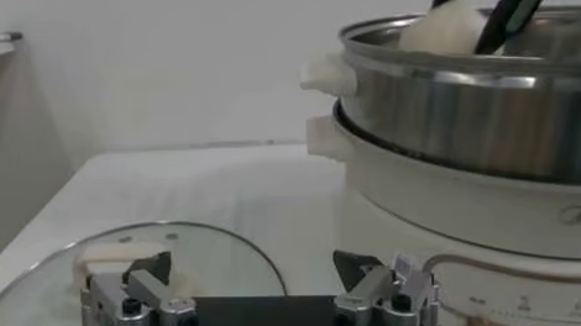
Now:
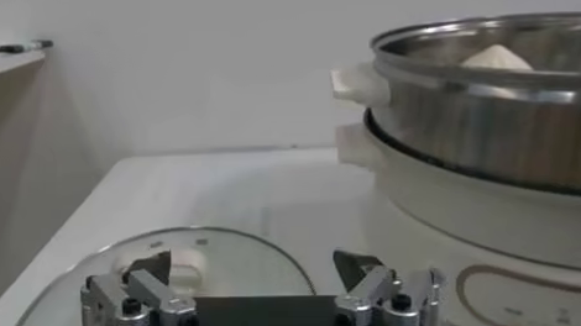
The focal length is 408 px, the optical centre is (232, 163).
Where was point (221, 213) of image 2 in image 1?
[194, 207]
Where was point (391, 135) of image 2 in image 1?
[360, 126]
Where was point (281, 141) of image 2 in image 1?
[256, 136]
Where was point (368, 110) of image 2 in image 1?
[338, 103]
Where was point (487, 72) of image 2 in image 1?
[452, 58]
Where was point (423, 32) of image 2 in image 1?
[393, 25]
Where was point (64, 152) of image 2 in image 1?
[35, 147]
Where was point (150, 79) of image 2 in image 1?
[122, 73]
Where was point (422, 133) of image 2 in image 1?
[388, 123]
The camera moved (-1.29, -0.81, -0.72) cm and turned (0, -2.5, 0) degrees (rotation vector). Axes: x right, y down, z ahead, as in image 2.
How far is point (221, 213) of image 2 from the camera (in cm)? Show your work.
Same point in image 1: (194, 207)
Lens distortion: small
With the camera's turn undone = (194, 207) rotated by (0, 2.5, 0) degrees = (212, 207)
Shift in x = 212 - 221 = -9 px, too small to triangulate
Depth by eye ≈ 55.0 cm
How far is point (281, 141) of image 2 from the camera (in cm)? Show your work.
Same point in image 1: (256, 136)
Lens distortion: small
With the camera's turn undone = (256, 136) rotated by (0, 2.5, 0) degrees = (274, 136)
Shift in x = 274 - 281 = -7 px, too small to triangulate
Depth by eye ≈ 72.4 cm
